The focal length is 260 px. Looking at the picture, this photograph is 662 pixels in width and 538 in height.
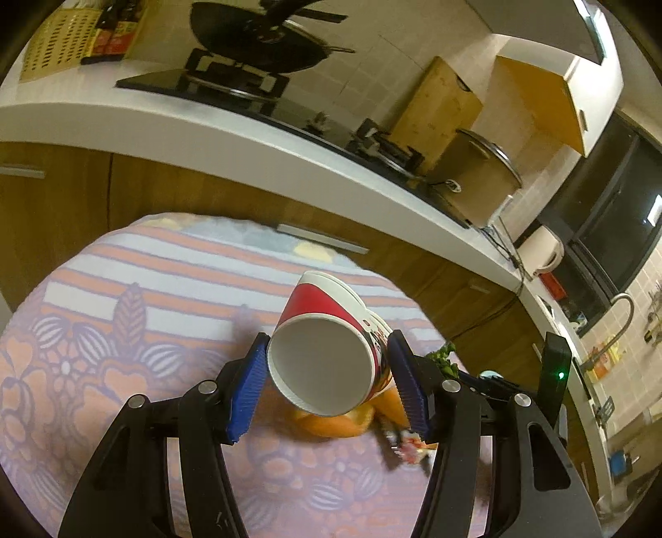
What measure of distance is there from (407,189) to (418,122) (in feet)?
1.74

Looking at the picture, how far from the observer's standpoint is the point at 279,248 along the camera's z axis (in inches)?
11.39

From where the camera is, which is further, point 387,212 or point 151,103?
point 387,212

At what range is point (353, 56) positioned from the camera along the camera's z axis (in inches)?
22.33

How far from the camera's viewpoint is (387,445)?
7.45 inches

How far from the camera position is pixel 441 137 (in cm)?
79.7

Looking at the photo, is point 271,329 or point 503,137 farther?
point 503,137

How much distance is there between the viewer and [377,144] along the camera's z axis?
377 millimetres

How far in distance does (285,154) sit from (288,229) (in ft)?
0.33

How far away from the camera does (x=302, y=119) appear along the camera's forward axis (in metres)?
0.35

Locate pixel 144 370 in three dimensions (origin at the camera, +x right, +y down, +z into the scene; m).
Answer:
(-0.124, 0.064, 0.128)

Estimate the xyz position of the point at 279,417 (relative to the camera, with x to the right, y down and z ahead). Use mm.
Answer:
(-37, 104, 164)

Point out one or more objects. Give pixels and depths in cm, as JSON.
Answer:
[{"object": "red-and-white paper cup", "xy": [327, 351], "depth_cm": 10.0}]

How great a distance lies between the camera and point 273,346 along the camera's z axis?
104 mm

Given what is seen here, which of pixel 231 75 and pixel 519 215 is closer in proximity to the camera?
pixel 231 75

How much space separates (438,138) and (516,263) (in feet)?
1.80

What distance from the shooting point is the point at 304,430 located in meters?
0.17

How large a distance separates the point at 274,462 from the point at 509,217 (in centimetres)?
135.5
